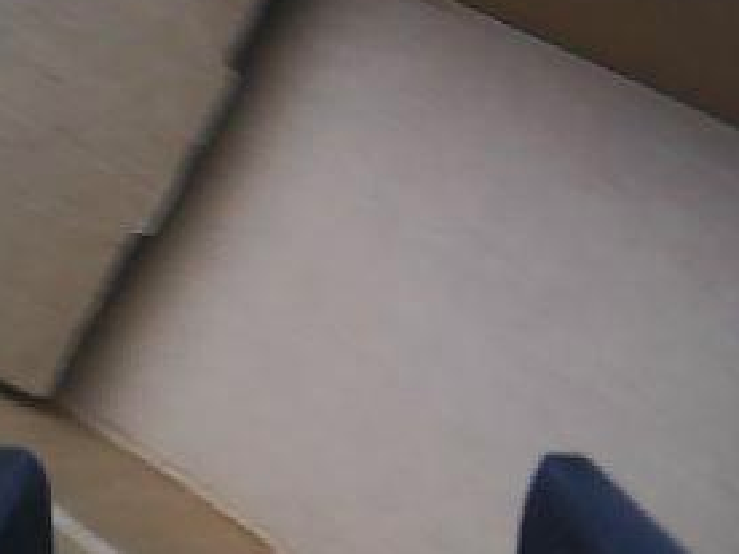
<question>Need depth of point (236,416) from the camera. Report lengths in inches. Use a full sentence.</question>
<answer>Seen from the camera, point (236,416) lies at a depth of 16.2 inches.</answer>
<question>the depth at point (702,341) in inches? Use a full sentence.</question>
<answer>The camera sees point (702,341) at a depth of 15.1 inches.</answer>
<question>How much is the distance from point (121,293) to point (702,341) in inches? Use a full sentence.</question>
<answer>The actual distance between point (121,293) and point (702,341) is close to 7.1 inches.</answer>
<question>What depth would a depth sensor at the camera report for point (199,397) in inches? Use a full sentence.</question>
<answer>Seen from the camera, point (199,397) lies at a depth of 16.4 inches.</answer>
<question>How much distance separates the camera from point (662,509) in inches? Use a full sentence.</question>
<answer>The camera is separated from point (662,509) by 14.9 inches.</answer>
